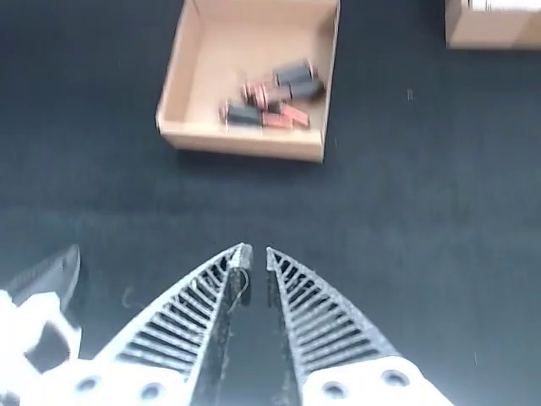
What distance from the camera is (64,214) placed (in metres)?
0.396

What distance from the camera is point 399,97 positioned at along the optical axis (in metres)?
0.375

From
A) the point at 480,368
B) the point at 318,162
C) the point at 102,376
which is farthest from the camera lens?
the point at 318,162

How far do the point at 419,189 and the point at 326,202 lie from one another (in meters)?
0.083

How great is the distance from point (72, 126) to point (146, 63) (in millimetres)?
109

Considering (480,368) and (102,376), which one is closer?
(102,376)

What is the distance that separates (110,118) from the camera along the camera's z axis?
42.5 cm

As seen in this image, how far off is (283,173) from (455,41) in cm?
20.6

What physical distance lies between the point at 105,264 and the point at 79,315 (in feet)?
0.167

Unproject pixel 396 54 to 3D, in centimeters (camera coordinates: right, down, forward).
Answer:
(13.0, -14.4, 39.0)

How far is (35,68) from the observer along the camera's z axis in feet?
1.530

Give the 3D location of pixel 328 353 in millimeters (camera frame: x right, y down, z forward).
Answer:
(14, 35, 87)

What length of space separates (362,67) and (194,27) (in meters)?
0.184

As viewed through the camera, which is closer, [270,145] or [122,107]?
[270,145]

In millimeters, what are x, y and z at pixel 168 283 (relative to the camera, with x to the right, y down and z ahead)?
(-91, 80, 355)

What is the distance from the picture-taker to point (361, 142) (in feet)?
1.204

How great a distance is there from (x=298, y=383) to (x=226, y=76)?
0.378 meters

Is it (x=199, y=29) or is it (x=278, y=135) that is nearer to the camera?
(x=278, y=135)

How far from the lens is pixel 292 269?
0.387 ft

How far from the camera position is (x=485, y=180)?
337mm

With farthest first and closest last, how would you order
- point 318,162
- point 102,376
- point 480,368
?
point 318,162 > point 480,368 > point 102,376

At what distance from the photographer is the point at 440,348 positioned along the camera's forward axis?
30.3cm

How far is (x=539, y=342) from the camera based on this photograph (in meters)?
0.292
